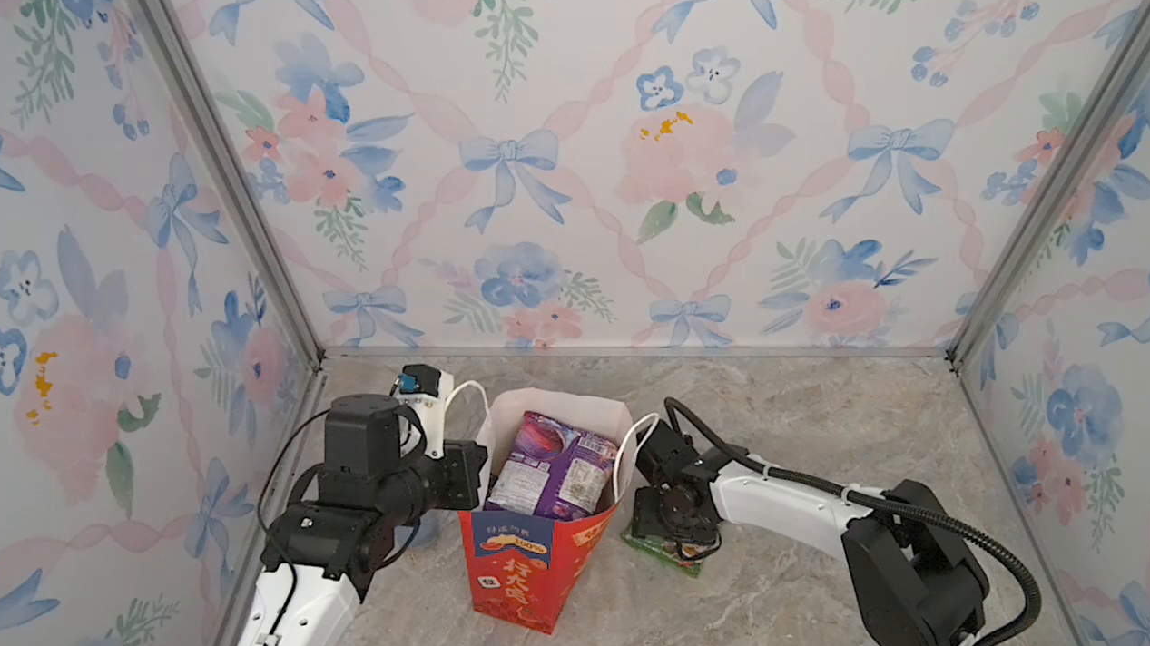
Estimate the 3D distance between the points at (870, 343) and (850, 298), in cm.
12.6
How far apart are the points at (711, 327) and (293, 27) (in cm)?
77.1
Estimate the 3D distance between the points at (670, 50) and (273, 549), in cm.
76.4
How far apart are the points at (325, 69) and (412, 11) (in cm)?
14.7
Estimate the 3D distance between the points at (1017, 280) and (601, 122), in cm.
72.0
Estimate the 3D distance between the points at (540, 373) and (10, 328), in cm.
73.4
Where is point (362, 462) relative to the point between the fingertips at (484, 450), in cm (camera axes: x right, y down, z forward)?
-6.4, 0.1, -21.6
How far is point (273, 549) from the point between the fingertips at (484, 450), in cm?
29.3
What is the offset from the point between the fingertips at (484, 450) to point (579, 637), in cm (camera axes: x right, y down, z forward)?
10.5, 25.4, 13.0
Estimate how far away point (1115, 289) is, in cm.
92.0
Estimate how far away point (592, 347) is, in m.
1.255
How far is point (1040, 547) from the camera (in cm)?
104.0
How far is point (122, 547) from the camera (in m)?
0.764
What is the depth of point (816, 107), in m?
0.934
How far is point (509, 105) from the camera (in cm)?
93.1
